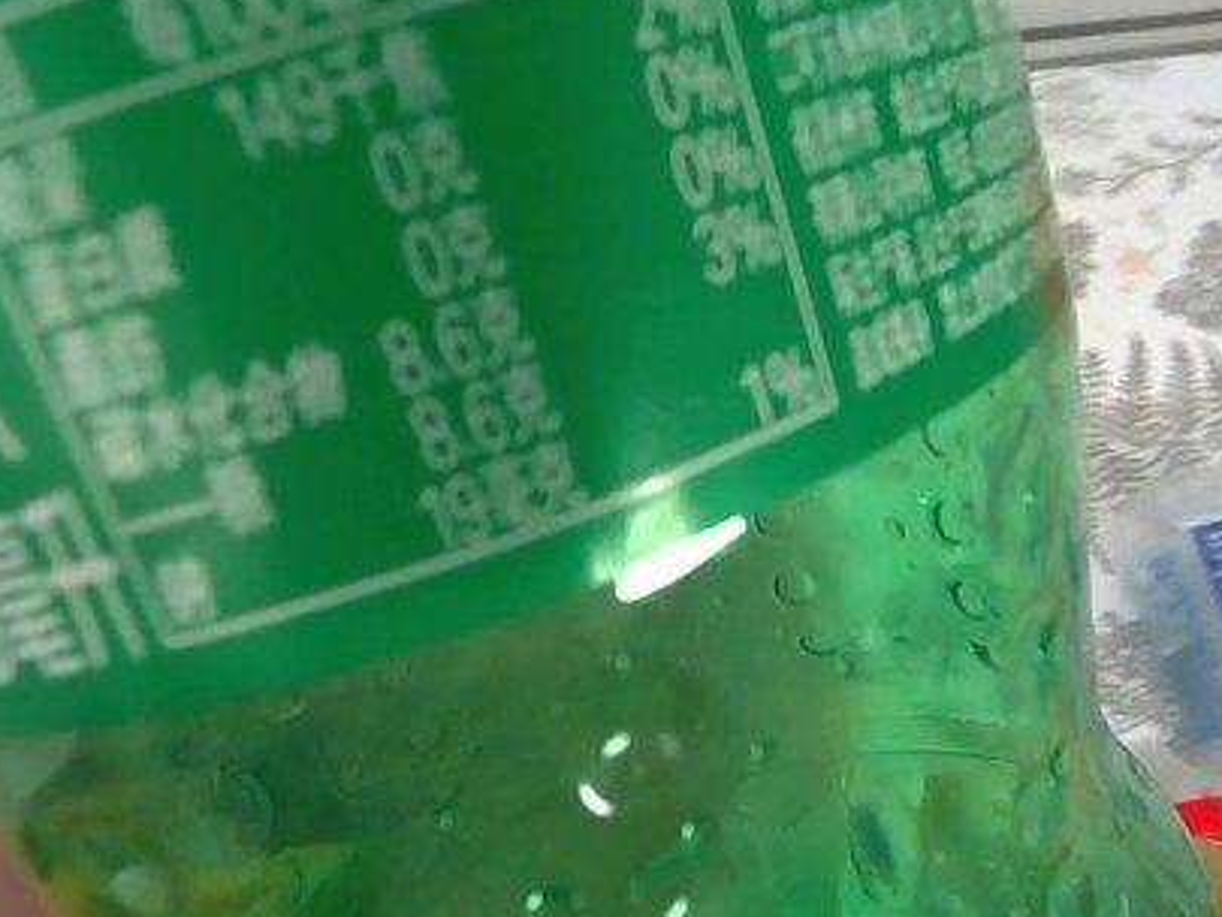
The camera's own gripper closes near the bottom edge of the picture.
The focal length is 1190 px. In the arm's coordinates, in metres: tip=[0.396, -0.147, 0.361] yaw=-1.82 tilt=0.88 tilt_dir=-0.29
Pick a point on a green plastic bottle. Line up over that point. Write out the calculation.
Green plastic bottle: pixel (538, 345)
Going straight down, the gripper lands at: (759, 907)
Error right in the picture ≈ -0.012 m
Error up in the picture ≈ 0.019 m
Picture right, in the arm's axes = (cos(yaw), sin(yaw)) = (cos(-1.82), sin(-1.82)) = (-0.247, -0.969)
Picture up, in the arm's axes = (-sin(yaw), cos(yaw)) = (0.969, -0.247)
Move = error right · picture right + error up · picture up = -0.012 · (-0.247, -0.969) + 0.019 · (0.969, -0.247) = (0.021, 0.007) m
Goal = tip + move = (0.396, -0.147) + (0.021, 0.007) = (0.417, -0.140) m
Length of the move = √(0.021² + 0.007²) = 0.022 m
Lined up before moving (within 0.02 m)? 0.022 ≥ 0.02, so no
